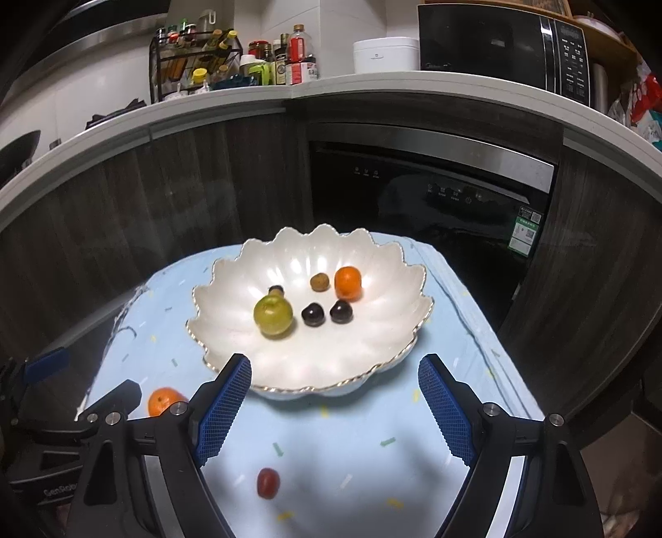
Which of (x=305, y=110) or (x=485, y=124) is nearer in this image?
(x=485, y=124)

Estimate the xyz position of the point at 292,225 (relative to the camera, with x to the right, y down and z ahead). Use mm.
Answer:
(-123, -189, 771)

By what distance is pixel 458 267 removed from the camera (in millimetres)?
490

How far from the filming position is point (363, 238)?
37.6 cm

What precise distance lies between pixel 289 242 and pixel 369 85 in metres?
0.351

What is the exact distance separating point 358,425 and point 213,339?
0.180m

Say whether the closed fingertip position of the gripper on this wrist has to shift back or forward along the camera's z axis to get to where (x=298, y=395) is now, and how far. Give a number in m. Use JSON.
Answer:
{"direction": "forward", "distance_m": 0.068}

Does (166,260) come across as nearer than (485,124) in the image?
No

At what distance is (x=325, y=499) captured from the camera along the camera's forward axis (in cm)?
16.1

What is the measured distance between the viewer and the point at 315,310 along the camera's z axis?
0.312m

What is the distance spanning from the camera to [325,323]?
32.3cm

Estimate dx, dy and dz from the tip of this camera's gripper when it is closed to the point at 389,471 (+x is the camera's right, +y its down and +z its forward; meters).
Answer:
(0.050, 0.127, 0.049)

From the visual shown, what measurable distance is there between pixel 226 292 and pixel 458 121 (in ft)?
1.538

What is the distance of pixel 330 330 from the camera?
313 millimetres

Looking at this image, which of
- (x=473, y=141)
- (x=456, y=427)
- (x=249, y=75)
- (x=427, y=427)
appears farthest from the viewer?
(x=249, y=75)

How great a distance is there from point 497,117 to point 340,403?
18.51 inches

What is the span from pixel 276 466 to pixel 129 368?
0.806ft

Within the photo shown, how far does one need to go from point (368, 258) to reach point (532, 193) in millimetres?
303

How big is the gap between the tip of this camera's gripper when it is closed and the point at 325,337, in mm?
178

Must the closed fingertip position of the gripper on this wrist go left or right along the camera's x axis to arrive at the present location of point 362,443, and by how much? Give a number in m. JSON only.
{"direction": "right", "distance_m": 0.027}

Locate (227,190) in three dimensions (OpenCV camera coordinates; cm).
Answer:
(-26.1, -23.9, 56.8)

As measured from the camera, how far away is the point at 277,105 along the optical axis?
53.7 cm

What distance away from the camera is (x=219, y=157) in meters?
0.508

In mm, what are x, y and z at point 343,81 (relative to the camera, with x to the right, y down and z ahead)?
(24, -433, 410)

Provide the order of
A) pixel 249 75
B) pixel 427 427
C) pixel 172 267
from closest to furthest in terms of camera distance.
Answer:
pixel 427 427 < pixel 172 267 < pixel 249 75

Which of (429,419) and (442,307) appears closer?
(429,419)

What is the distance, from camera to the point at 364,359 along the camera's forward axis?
26.8cm
